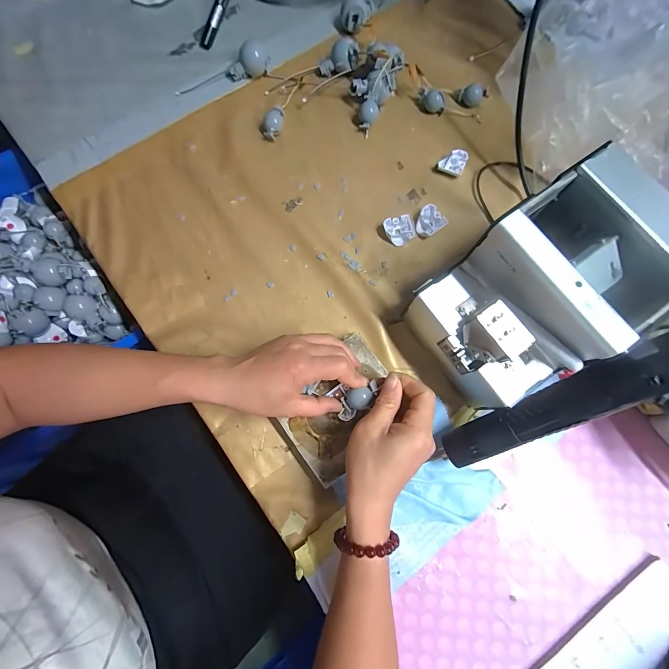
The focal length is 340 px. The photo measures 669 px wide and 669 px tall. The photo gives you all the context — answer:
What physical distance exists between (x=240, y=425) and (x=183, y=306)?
0.149m

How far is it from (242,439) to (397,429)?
0.563 feet

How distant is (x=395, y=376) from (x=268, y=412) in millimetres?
113

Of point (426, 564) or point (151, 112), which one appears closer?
point (426, 564)

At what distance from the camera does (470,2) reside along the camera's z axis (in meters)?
0.491

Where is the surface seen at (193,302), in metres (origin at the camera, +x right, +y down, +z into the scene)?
(-0.160, -0.037, 0.390)

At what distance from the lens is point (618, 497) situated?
0.355 m

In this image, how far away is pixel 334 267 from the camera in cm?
39.5

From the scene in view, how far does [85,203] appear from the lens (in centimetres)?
42.7

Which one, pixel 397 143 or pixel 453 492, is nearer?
pixel 453 492

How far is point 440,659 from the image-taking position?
31.5 centimetres

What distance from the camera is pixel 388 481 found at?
25.9cm

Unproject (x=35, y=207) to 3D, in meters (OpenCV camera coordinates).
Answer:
(-0.456, -0.193, 0.526)

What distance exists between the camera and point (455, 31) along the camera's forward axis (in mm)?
486

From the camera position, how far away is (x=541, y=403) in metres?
0.288

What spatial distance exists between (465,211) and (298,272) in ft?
0.726

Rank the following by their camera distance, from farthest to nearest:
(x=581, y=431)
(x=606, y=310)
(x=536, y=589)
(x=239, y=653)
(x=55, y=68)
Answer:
(x=55, y=68) → (x=239, y=653) → (x=581, y=431) → (x=536, y=589) → (x=606, y=310)

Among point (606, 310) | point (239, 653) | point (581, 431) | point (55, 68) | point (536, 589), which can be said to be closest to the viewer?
point (606, 310)

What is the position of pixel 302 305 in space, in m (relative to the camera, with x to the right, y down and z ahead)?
(-0.036, -0.032, 0.385)

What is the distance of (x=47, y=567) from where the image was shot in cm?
20.9

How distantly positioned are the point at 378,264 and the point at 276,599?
446mm

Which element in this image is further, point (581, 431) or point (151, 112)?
point (151, 112)

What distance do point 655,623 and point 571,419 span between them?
0.236 metres
